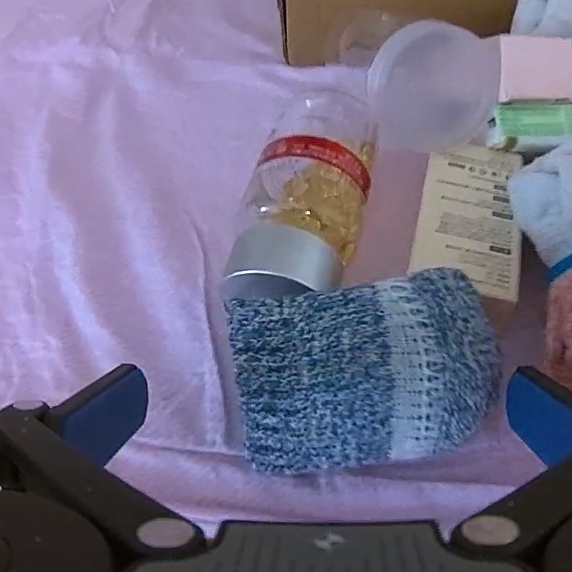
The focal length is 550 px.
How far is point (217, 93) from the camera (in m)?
0.28
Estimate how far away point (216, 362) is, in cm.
18.9
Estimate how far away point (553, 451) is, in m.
0.11
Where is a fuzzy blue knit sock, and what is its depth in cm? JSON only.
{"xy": [360, 372], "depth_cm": 14.5}
